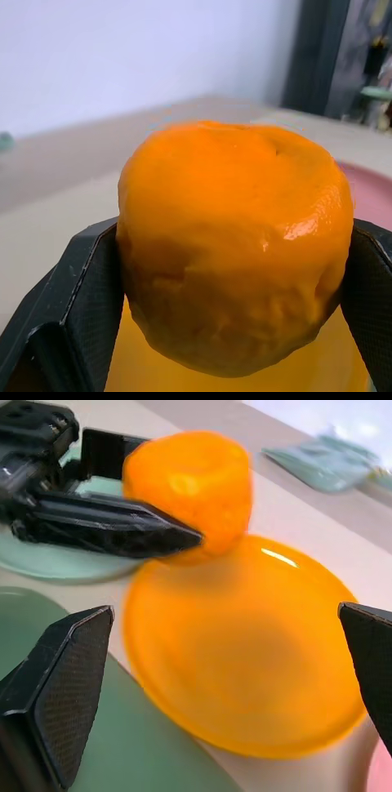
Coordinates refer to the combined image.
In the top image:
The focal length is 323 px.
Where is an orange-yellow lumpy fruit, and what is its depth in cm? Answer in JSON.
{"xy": [234, 245], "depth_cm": 6.2}
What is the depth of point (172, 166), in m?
0.073
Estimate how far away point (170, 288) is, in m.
0.068
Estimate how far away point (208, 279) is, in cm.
6.3
